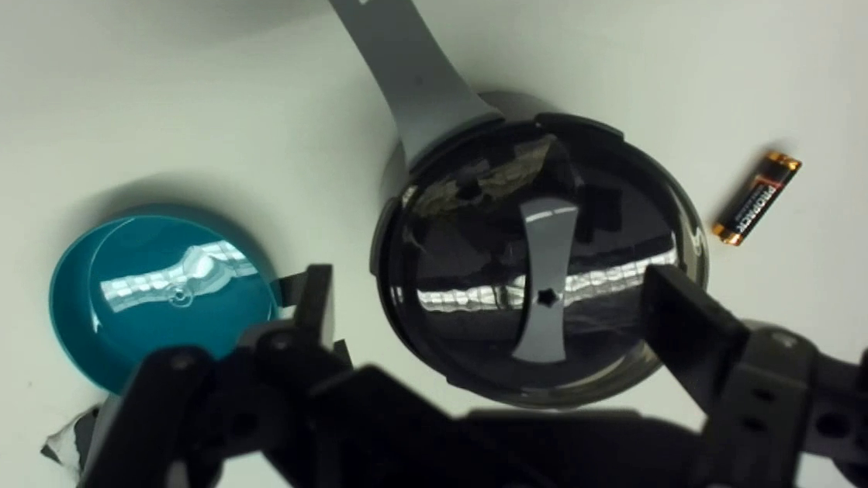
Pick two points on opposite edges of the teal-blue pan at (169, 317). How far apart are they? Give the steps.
Physical size ≈ 11.3 cm
Edge pixels: (54, 331), (257, 252)
Size in the image = √((257 − 54)² + (331 − 252)²) = 218 px
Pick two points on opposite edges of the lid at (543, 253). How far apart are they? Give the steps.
Physical size ≈ 10.3 cm
Edge pixels: (467, 388), (614, 131)
Size in the image = √((614 − 467)² + (388 − 131)²) = 296 px
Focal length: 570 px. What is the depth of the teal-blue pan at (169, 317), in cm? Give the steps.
Distance from the camera = focal length × physical size / size in the image = 570 × 11.3 / 218 = 29.5 cm
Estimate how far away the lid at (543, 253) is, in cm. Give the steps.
Distance from the camera = focal length × physical size / size in the image = 570 × 10.3 / 296 = 19.8 cm
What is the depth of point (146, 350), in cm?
31.9
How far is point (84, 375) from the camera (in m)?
0.300
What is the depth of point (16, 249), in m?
0.298
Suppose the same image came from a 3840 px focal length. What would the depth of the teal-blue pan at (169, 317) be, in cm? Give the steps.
Distance from the camera = focal length × physical size / size in the image = 3840 × 11.3 / 218 = 199.0 cm
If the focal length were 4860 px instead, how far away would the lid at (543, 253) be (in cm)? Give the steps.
Distance from the camera = focal length × physical size / size in the image = 4860 × 10.3 / 296 = 169.1 cm
